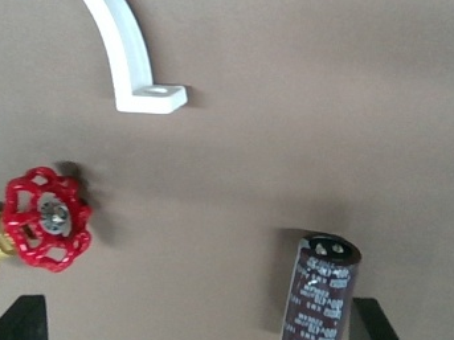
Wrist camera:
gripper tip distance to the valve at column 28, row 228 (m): 0.112
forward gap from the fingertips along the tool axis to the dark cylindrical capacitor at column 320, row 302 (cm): 7.4
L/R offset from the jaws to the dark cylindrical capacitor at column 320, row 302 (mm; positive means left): -53
